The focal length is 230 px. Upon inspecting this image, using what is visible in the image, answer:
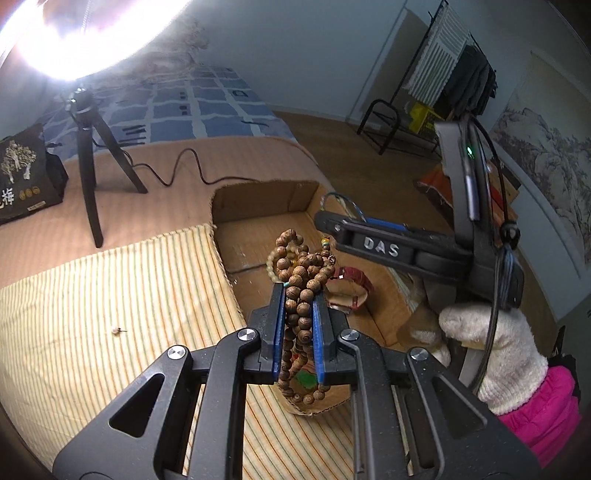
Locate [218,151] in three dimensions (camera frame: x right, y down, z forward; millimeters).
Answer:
(-159, -165, 427)

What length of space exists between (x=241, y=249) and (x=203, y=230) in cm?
6.2

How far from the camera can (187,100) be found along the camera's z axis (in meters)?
0.609

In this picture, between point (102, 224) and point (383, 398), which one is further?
point (102, 224)

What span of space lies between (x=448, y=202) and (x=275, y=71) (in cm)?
149.3

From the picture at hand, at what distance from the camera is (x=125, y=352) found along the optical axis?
161 mm

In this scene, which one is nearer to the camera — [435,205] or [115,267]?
[115,267]

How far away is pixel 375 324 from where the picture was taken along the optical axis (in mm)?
272

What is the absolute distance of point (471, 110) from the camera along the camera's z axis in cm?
143.4

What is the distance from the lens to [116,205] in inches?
10.74

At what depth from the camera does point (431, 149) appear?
2477 mm

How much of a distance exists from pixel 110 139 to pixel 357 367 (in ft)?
1.123

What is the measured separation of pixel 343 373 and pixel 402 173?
174.6 centimetres

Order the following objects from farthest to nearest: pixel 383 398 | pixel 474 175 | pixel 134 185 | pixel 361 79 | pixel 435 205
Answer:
pixel 361 79 → pixel 435 205 → pixel 134 185 → pixel 474 175 → pixel 383 398

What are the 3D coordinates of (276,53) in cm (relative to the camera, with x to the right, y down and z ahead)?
(-13.5, -121.6, 119.3)

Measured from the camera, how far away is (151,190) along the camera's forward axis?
1.028 ft

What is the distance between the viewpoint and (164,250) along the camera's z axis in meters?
0.255

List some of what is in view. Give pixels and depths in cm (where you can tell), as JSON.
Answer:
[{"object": "open cardboard box", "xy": [259, 201], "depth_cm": 31.4}, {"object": "black bag", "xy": [22, 181]}, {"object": "striped yellow mat", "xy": [111, 295], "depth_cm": 19.1}, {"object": "black tripod", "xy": [88, 148]}, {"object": "brown wooden bead necklace", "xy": [301, 273]}, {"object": "small earring", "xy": [118, 329], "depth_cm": 17.2}]
